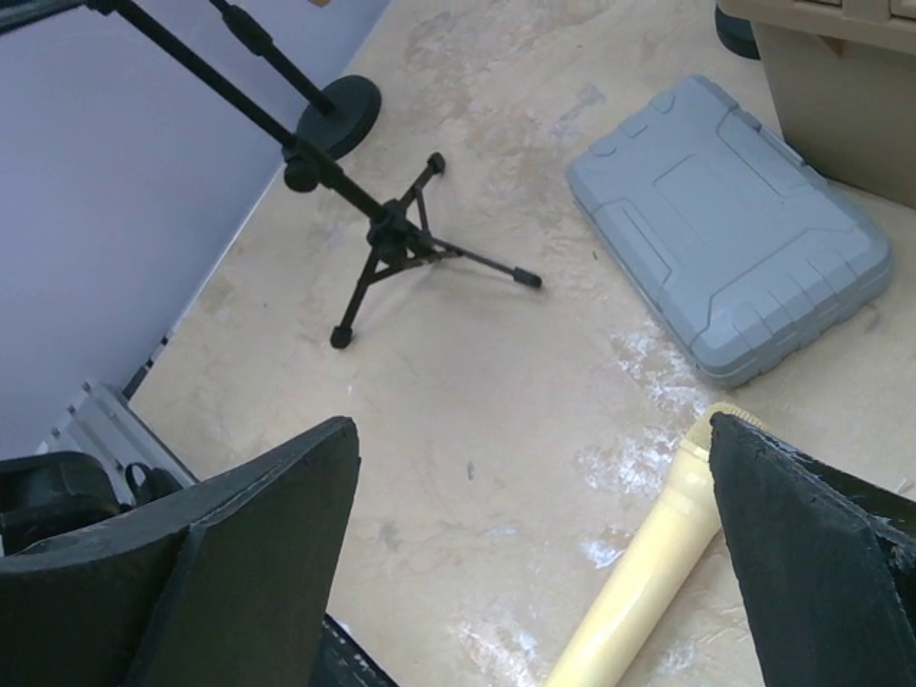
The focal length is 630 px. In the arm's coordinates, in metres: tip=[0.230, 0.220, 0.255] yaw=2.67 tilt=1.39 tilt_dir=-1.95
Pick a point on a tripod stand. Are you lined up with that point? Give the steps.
Tripod stand: pixel (407, 247)
Spot straight below the gripper: (733, 611)
Offset right in the picture ~ -0.188 m
Offset up in the picture ~ 0.267 m
Picture right, in the arm's axes = (cos(yaw), sin(yaw)) = (cos(2.67), sin(2.67)) = (-0.891, 0.454)
Picture up, in the arm's axes = (-sin(yaw), cos(yaw)) = (-0.454, -0.891)
Move = offset right * picture right + offset up * picture up = -0.188 * (-0.891, 0.454) + 0.267 * (-0.454, -0.891) = (0.046, -0.323) m
Goal = tip + move = (0.230, 0.220) + (0.046, -0.323) = (0.276, -0.103) m
Distance to move = sqrt(0.046**2 + (-0.323)**2) = 0.326 m
Lined up (within 0.02 m)? 0.326 >= 0.02, so no
